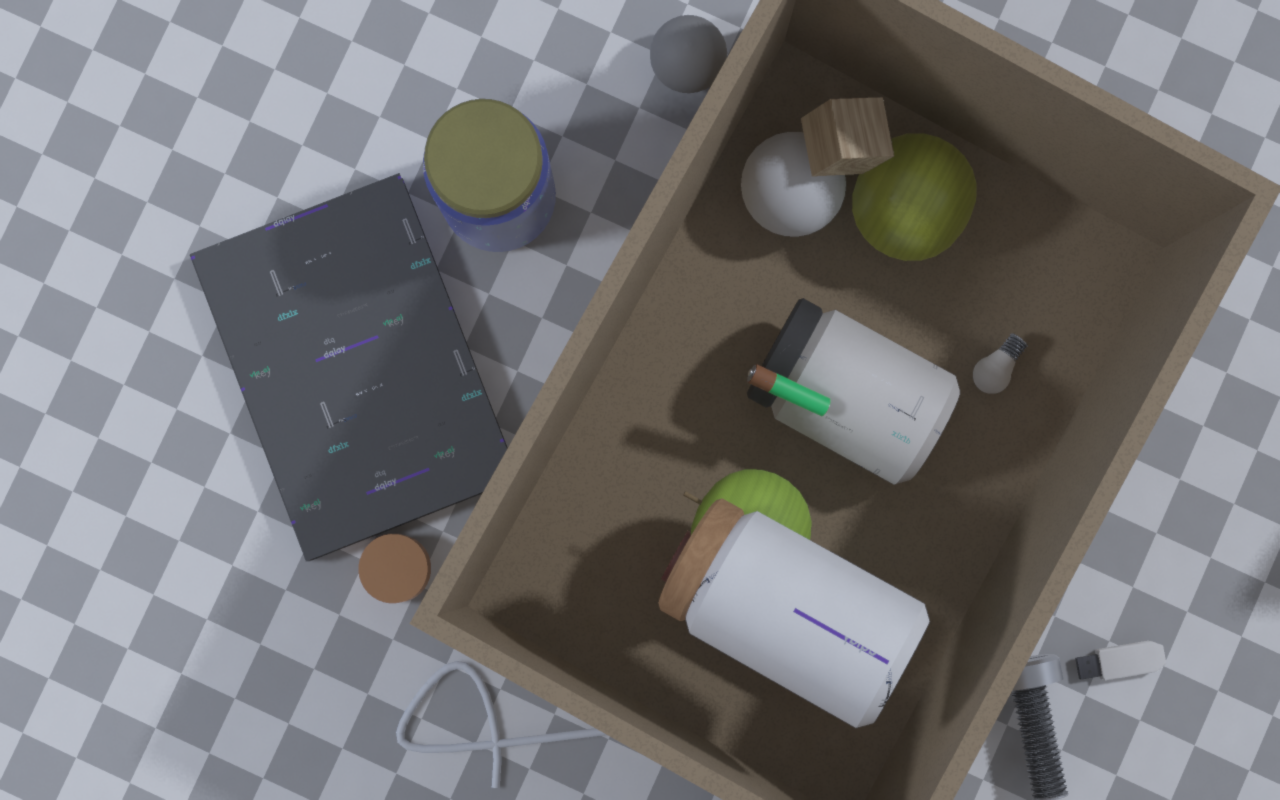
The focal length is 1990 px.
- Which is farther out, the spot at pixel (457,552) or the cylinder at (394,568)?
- The cylinder at (394,568).
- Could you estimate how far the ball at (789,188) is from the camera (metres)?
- 1.057 m.
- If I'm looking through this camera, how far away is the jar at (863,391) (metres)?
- 1.038 m.
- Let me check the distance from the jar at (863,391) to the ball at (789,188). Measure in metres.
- 0.116 m.
